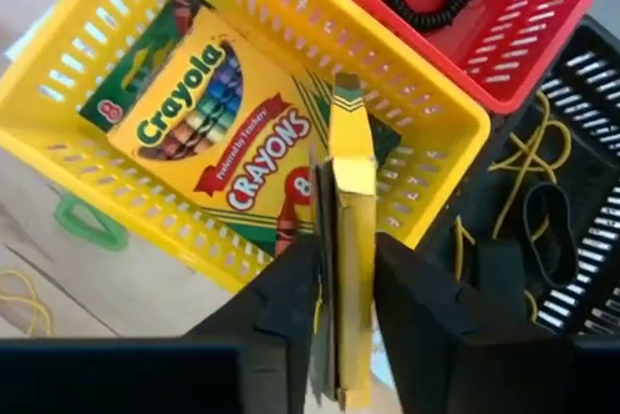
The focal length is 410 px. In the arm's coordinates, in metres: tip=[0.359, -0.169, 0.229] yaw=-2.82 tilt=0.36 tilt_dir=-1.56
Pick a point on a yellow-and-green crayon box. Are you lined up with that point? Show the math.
Yellow-and-green crayon box: at (349, 202)
Where the gripper would land: (352, 257)
Error right in the image ≈ -0.005 m
Error up in the image ≈ 0.015 m
Image right, in the arm's axes = (cos(yaw), sin(yaw)) = (cos(-2.82), sin(-2.82)) = (-0.949, -0.316)
Image up, in the arm's axes = (-sin(yaw), cos(yaw)) = (0.316, -0.949)
Move = error right * image right + error up * image up = -0.005 * (-0.949, -0.316) + 0.015 * (0.316, -0.949) = (0.009, -0.013) m
Goal = tip + move = (0.359, -0.169) + (0.009, -0.013) = (0.368, -0.182) m
Length of the move = sqrt(0.009^2 + (-0.013)^2) = 0.016 m
Lined up (within 0.02 m)? 0.016 < 0.02, so yes
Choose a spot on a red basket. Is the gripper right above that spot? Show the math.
Red basket: at (502, 28)
Where the gripper would land: (352, 257)
Error right in the image ≈ 0.097 m
Error up in the image ≈ 0.099 m
Image right, in the arm's axes = (cos(yaw), sin(yaw)) = (cos(-2.82), sin(-2.82)) = (-0.949, -0.316)
Image up, in the arm's axes = (-sin(yaw), cos(yaw)) = (0.316, -0.949)
Move = error right * image right + error up * image up = 0.097 * (-0.949, -0.316) + 0.099 * (0.316, -0.949) = (-0.061, -0.125) m
Goal = tip + move = (0.359, -0.169) + (-0.061, -0.125) = (0.298, -0.294) m
Length of the move = sqrt((-0.061)^2 + (-0.125)^2) = 0.139 m
Lined up (within 0.02 m)? 0.139 >= 0.02, so no
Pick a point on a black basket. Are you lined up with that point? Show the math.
Black basket: at (614, 216)
Where the gripper would land: (352, 257)
Error right in the image ≈ 0.168 m
Error up in the image ≈ 0.002 m
Image right, in the arm's axes = (cos(yaw), sin(yaw)) = (cos(-2.82), sin(-2.82)) = (-0.949, -0.316)
Image up, in the arm's axes = (-sin(yaw), cos(yaw)) = (0.316, -0.949)
Move = error right * image right + error up * image up = 0.168 * (-0.949, -0.316) + 0.002 * (0.316, -0.949) = (-0.159, -0.055) m
Goal = tip + move = (0.359, -0.169) + (-0.159, -0.055) = (0.200, -0.224) m
Length of the move = sqrt((-0.159)^2 + (-0.055)^2) = 0.168 m
Lined up (within 0.02 m)? 0.168 >= 0.02, so no
